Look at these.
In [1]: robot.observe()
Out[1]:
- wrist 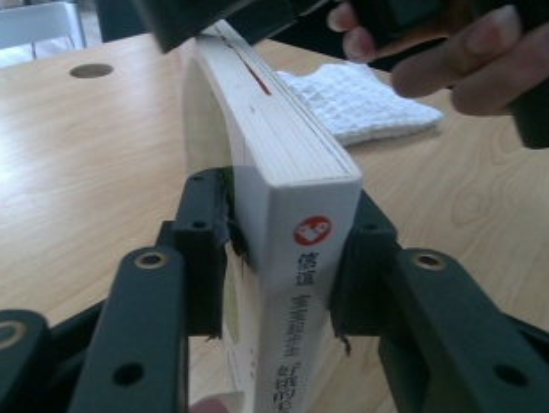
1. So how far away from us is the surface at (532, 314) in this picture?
~20.6 centimetres
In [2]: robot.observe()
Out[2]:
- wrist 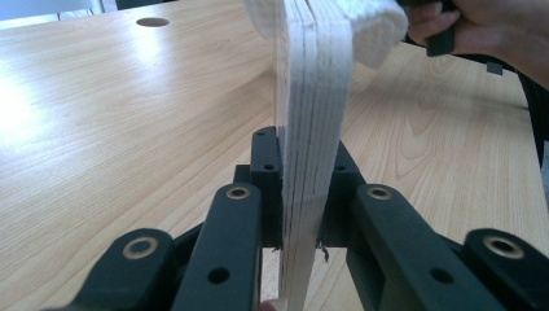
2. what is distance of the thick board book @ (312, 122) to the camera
~6.2 centimetres
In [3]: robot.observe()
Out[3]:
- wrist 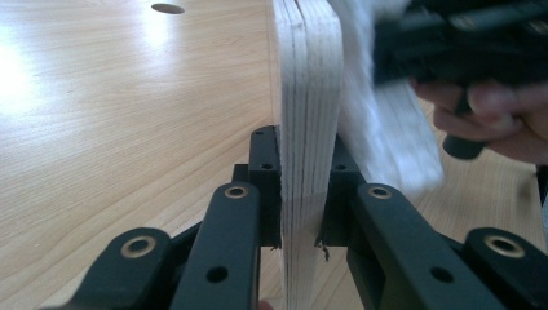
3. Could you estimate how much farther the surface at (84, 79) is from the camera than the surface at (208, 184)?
~6.0 centimetres
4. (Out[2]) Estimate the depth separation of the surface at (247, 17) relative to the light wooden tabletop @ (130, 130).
~27.7 centimetres
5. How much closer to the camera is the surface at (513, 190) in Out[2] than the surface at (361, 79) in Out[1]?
18.7 centimetres
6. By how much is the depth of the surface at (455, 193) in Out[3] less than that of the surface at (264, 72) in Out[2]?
10.9 centimetres
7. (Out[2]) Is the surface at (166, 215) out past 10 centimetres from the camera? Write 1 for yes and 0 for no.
1
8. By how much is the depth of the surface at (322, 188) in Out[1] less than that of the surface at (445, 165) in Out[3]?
18.4 centimetres
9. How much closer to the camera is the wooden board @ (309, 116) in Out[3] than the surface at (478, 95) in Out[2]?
27.8 centimetres
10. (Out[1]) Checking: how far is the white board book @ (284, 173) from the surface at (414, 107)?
~32.3 centimetres
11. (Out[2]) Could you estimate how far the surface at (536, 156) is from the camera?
~25.4 centimetres
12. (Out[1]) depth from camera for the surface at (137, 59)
~46.7 centimetres
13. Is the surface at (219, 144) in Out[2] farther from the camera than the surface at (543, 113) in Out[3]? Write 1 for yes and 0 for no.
1
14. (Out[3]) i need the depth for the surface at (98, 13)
~35.6 centimetres
